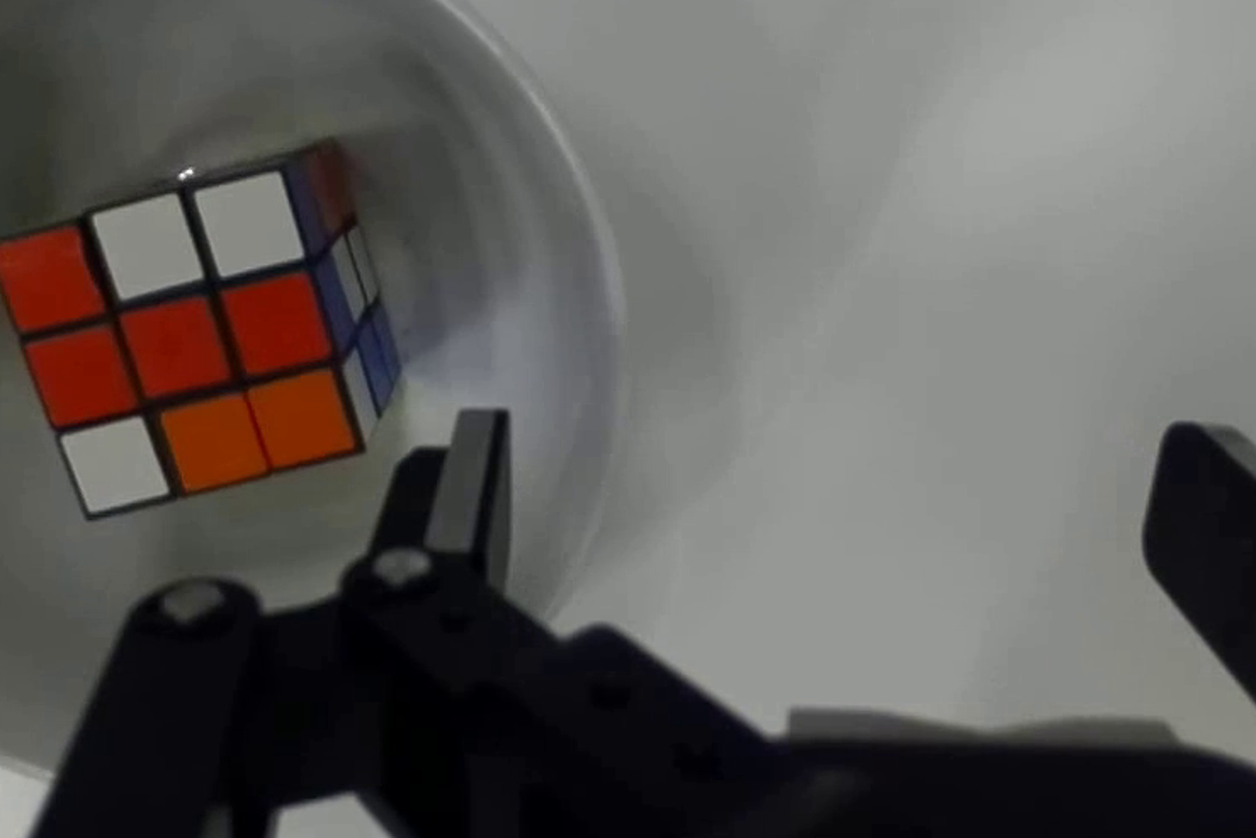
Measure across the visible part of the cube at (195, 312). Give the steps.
Physical size ≈ 5.4 cm
Edges: (161, 187), (243, 482)
Apparent size = √((243 - 161)² + (482 - 187)²) = 306 px
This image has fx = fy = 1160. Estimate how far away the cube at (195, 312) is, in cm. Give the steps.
Distance from the camera = focal length · physical size / apparent size = 1160 · 5.4 / 306 = 20.5 cm
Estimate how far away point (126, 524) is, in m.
0.265
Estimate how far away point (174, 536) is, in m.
0.268
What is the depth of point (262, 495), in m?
0.272
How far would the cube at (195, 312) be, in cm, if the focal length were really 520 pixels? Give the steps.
Distance from the camera = focal length · physical size / apparent size = 520 · 5.4 / 306 = 9.2 cm
